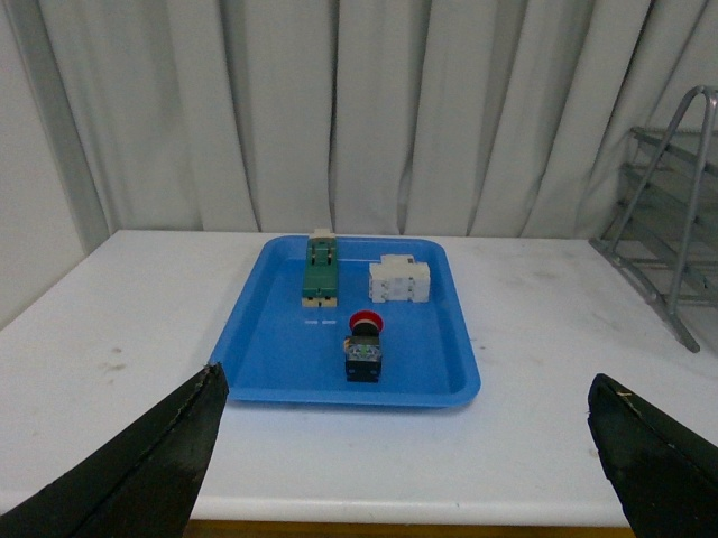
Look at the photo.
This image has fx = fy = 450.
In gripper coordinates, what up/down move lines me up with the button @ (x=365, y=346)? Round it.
0.22 m down
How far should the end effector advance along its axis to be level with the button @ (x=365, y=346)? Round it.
0.28 m
